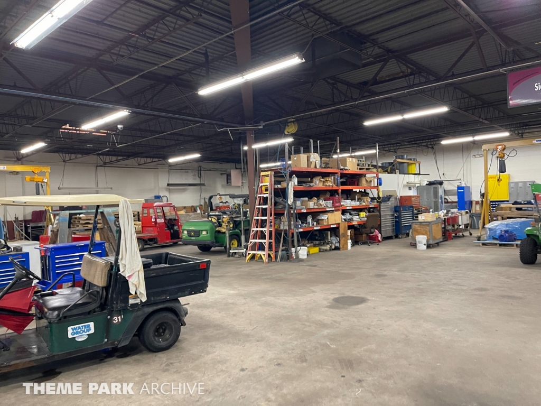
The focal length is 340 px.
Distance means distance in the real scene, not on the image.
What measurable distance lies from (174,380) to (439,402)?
7.79 feet

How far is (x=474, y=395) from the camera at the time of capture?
9.60ft

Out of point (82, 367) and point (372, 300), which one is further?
point (372, 300)

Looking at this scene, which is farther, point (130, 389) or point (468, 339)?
point (468, 339)

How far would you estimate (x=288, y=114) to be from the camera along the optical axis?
1347cm

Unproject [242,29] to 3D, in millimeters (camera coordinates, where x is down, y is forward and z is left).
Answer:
(-3809, 7551, 609)

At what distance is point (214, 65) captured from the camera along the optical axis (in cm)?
1026

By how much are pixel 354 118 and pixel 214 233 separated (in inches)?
380

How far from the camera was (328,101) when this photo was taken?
47.5ft

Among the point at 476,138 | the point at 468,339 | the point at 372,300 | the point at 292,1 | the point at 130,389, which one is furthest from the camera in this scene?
the point at 476,138

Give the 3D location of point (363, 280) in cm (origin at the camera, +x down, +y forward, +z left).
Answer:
(162, 718, -194)

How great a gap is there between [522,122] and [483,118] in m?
2.89

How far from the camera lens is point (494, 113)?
1662 centimetres

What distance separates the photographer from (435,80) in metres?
9.87

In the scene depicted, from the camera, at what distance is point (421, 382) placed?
316cm

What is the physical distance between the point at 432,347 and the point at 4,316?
4.55 meters

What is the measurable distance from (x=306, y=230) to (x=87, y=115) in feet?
36.9

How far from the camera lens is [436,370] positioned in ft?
11.0

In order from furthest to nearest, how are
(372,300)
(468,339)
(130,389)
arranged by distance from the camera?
(372,300) > (468,339) > (130,389)

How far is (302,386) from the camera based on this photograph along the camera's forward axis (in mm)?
3148

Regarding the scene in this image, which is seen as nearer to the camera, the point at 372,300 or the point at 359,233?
the point at 372,300

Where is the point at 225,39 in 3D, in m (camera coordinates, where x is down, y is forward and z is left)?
(-4.14, 8.70, 1.13)

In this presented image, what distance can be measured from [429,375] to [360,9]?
7300mm
